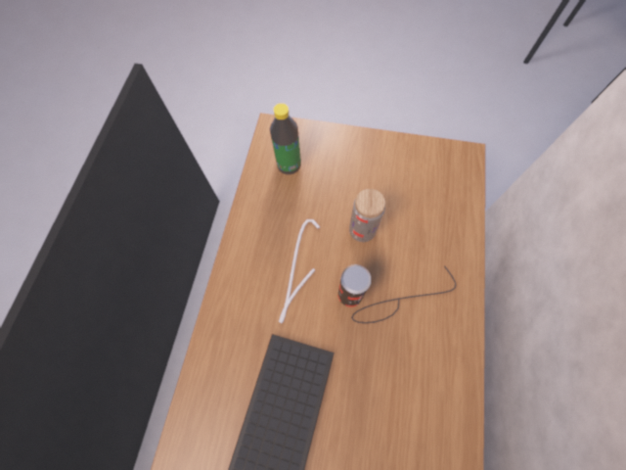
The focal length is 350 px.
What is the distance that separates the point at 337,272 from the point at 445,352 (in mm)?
266

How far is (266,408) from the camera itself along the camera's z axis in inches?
25.63

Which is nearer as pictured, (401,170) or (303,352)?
(303,352)

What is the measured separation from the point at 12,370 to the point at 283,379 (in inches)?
19.59

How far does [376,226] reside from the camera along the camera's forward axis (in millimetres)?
716

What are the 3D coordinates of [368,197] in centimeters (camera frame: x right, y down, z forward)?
(10.6, -7.2, 67.4)

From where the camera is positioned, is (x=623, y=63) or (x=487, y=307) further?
(x=623, y=63)

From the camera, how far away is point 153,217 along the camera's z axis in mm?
1031

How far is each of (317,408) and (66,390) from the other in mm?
583

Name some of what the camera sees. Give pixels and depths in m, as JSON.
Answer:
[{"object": "keyboard", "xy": [283, 407], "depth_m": 0.654}, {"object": "can", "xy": [353, 285], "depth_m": 0.616}]

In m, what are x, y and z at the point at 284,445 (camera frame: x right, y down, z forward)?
(-0.052, 0.376, 0.631)

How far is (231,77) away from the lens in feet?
5.937

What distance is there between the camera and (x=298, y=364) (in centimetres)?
67.9

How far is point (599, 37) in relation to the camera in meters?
1.865

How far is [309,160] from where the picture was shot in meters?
0.874

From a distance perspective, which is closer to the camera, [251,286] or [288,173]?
[251,286]

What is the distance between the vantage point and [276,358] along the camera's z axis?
2.243 feet

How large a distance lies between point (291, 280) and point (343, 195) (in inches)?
9.43
